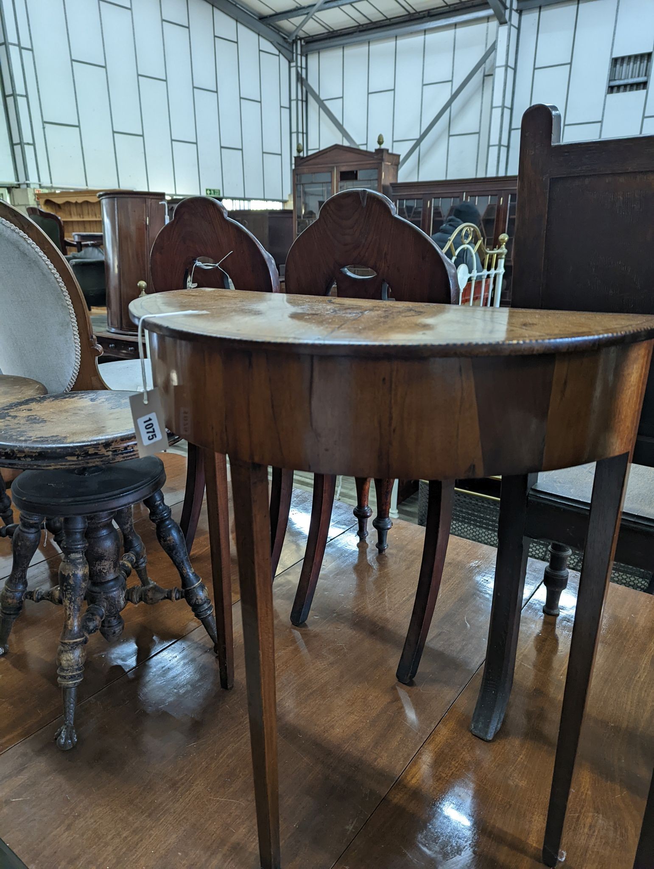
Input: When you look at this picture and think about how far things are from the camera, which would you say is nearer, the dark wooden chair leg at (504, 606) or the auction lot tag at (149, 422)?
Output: auction lot tag
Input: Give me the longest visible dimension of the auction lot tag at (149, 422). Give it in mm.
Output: 74
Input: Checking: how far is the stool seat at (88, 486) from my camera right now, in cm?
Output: 120.6
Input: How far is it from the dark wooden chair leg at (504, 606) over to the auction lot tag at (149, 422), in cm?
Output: 65.1
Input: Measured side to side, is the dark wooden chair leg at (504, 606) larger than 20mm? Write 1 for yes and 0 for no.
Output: 1
